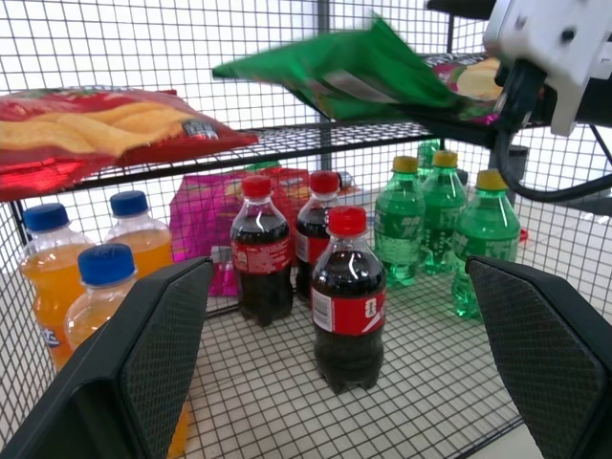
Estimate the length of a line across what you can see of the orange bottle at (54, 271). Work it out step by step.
Real span ≈ 12.3 cm
Endpoints: (49, 351), (60, 203)
Span in pixels = √((60 - 49)² + (351 - 203)²) = 148 px
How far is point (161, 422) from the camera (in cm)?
6.9
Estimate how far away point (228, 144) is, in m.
0.18
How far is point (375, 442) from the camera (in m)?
0.27
